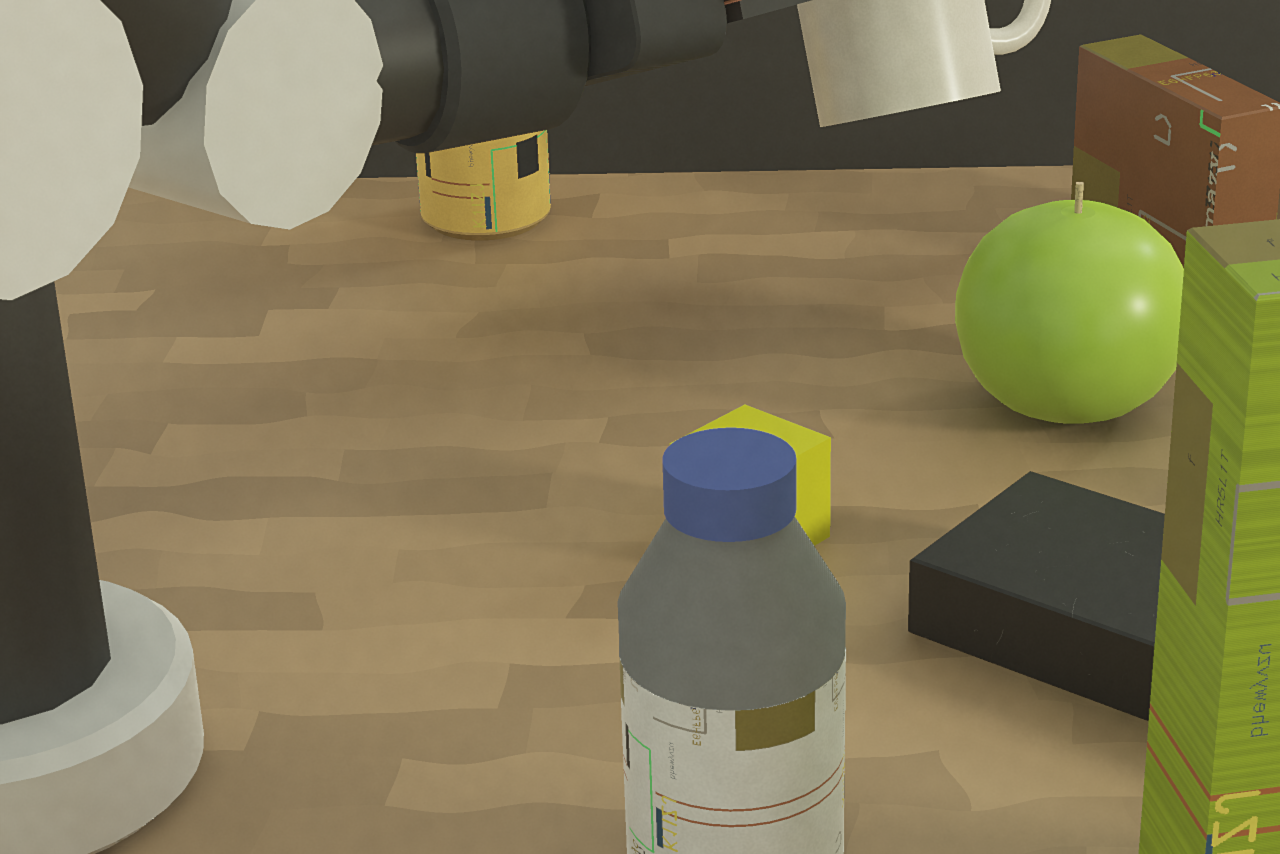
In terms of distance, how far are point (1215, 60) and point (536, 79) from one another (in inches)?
23.46

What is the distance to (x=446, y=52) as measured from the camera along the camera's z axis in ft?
2.539

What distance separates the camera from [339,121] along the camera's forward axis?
75.5 cm

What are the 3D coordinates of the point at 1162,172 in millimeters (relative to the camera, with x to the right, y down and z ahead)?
(195, -95, 916)

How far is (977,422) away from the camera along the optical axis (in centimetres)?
83.1

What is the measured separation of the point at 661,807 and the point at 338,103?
0.280 m

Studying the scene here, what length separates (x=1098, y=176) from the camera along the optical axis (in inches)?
37.71

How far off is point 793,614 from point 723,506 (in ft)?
0.100

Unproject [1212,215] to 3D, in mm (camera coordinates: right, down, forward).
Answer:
(208, -77, 892)

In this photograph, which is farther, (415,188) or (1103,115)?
(415,188)

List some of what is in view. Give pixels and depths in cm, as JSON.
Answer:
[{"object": "bottle", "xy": [732, 662], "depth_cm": 54.4}]

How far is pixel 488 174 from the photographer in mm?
968

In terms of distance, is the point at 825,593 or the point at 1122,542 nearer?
the point at 825,593

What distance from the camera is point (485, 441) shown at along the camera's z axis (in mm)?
829

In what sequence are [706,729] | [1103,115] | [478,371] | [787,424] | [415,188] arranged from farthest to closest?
[415,188] → [1103,115] → [478,371] → [787,424] → [706,729]

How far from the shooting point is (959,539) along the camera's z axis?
71.0cm

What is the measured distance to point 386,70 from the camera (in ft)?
2.512

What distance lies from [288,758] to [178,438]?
0.202 meters
